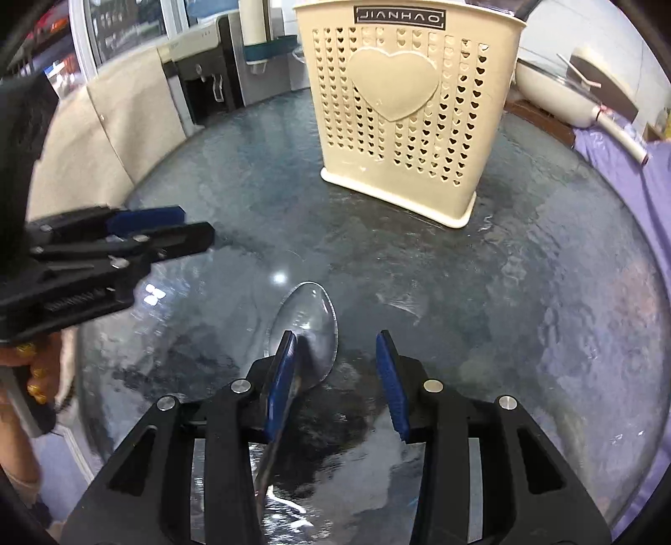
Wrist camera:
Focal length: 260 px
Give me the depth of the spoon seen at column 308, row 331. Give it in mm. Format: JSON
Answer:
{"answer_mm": 135}
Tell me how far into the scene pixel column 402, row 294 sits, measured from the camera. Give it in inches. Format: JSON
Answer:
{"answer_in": 6.2}
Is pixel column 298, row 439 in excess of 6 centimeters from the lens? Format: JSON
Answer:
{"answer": true}
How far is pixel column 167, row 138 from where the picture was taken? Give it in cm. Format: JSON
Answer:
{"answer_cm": 76.5}
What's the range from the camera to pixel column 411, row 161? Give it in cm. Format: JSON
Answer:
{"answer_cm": 16.0}
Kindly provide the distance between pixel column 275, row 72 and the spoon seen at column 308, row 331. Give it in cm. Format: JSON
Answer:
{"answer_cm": 94.8}
